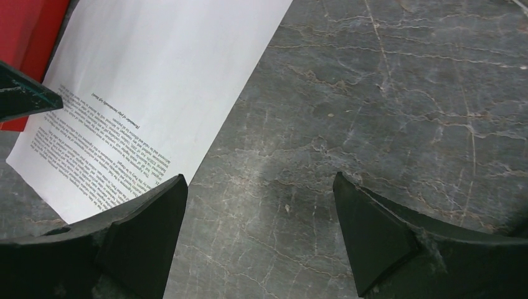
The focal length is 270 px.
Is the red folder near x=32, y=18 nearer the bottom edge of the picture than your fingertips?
No.
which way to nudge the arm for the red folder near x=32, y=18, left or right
left
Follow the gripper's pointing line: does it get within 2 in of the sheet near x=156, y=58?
No.
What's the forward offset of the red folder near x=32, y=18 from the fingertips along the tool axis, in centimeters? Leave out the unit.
19.2
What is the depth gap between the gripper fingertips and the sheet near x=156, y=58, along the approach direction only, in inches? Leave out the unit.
5.3
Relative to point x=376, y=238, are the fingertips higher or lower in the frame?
Higher.
